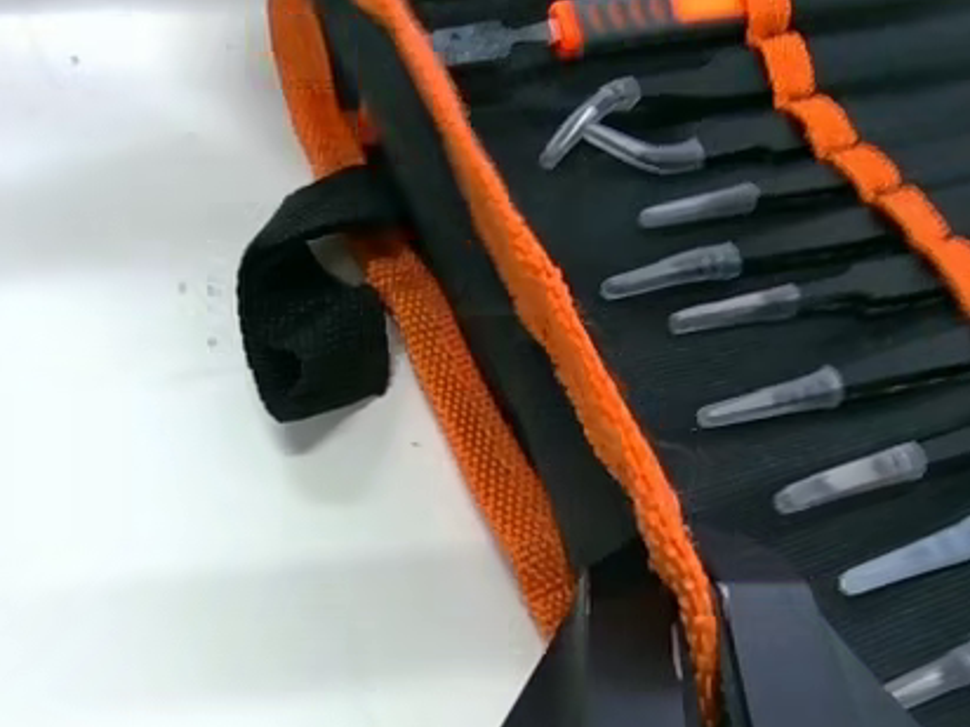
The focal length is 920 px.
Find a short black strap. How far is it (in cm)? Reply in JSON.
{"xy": [309, 325], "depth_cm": 13.3}
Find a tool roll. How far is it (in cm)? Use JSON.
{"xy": [749, 243], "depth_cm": 16.0}
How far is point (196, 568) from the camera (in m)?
0.119
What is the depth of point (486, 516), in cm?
12.9
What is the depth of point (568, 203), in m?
0.161
